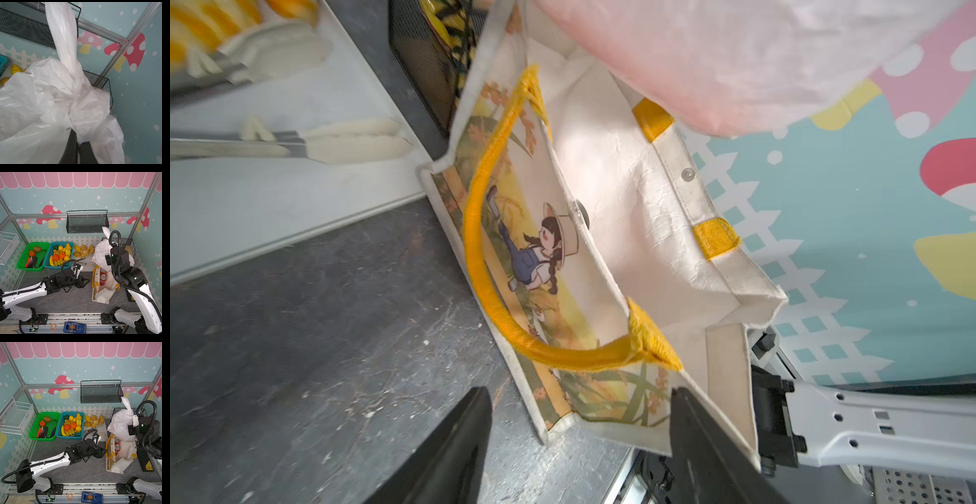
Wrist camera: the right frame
Prompt: How far in front of the end effector tip, along its axis, is the yellow handle at pixel (x=475, y=243)?
A. 0.086 m
B. 0.025 m
C. 0.046 m
D. 0.162 m
Response: D

Prompt: Looking at the image, how far left or right of the fingertips is the yellow handle at pixel (x=475, y=243)?
A. right: 0.088 m
B. left: 0.088 m
Response: B

